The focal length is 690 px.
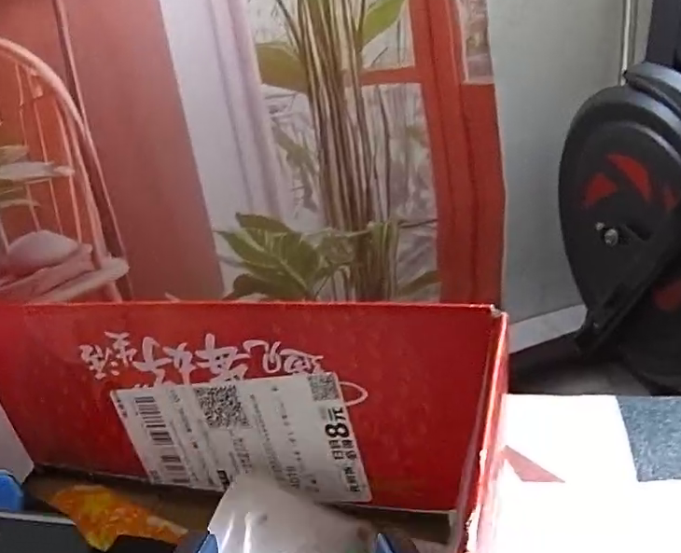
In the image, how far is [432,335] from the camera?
289 mm

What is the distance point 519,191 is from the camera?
128.2 centimetres

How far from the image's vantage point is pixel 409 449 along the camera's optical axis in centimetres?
31.5

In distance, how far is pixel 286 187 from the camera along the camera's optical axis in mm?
844

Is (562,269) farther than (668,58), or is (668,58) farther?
(562,269)

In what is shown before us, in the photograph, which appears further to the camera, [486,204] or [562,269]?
[562,269]

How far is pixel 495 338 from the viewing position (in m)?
0.27

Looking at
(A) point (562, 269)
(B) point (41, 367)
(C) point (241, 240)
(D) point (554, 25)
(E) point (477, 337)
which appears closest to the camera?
(E) point (477, 337)

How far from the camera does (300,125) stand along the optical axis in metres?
0.82

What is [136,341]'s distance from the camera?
33.4 centimetres

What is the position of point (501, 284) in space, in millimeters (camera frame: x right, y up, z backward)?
(235, -9, -1005)

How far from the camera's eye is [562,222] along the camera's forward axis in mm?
1229

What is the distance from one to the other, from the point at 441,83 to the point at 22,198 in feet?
1.71

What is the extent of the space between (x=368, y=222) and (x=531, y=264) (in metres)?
0.57

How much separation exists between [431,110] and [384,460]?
0.61 m

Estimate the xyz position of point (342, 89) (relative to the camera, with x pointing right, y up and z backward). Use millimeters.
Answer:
(5, 224, -812)

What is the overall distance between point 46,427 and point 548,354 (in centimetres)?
102.5

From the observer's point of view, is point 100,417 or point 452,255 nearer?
point 100,417

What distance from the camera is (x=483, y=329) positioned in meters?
0.28

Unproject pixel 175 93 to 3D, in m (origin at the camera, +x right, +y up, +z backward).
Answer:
(-0.183, 0.213, -0.764)

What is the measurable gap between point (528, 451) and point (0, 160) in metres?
0.65

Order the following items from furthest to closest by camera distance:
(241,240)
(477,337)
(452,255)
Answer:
1. (452,255)
2. (241,240)
3. (477,337)

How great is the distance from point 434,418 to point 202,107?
0.58 metres
